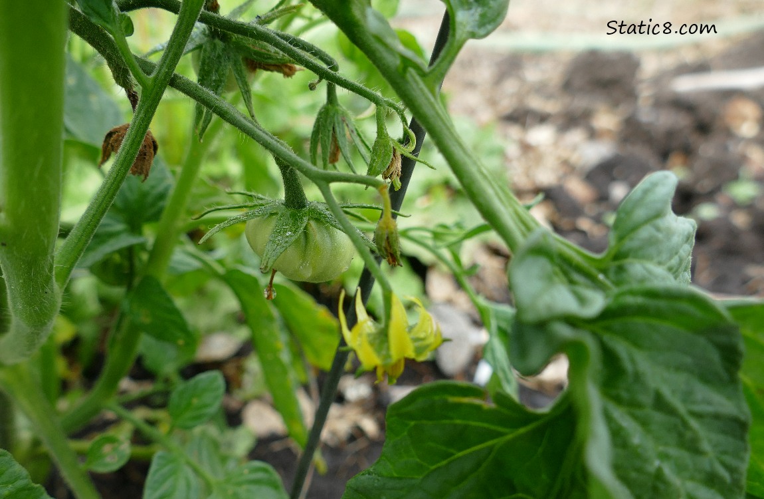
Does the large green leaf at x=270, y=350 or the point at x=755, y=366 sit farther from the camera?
large green leaf at x=270, y=350
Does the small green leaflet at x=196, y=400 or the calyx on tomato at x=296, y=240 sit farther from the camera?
small green leaflet
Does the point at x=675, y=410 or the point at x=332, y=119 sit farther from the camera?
point at x=332, y=119
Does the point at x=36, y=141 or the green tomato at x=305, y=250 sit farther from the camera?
green tomato at x=305, y=250
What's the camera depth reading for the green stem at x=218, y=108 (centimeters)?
17.4
